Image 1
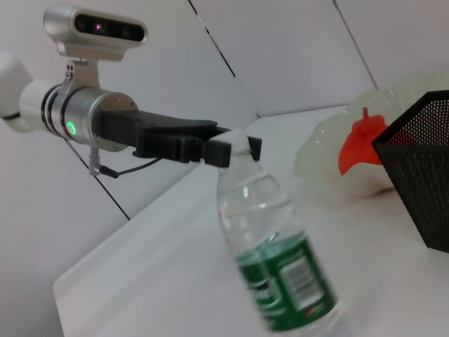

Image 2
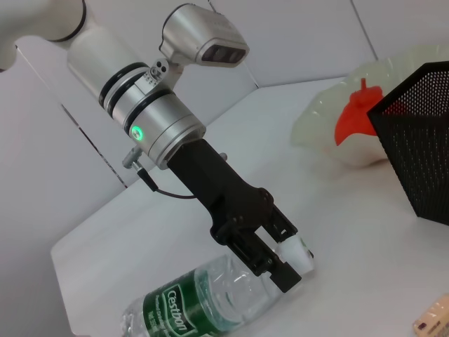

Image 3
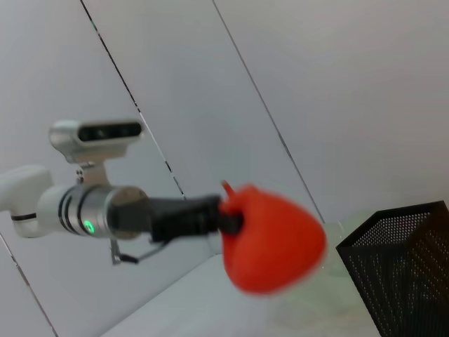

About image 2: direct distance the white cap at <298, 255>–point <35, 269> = 72.3 cm
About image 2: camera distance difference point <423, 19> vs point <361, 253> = 20.5 cm
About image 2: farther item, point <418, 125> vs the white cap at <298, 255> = the white cap at <298, 255>
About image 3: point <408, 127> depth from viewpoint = 59.3 cm
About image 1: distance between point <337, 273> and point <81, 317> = 42.0 cm
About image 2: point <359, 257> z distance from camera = 36.9 cm
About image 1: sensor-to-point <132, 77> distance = 92.7 cm
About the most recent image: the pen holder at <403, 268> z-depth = 33.7 cm
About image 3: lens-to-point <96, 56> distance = 103.7 cm
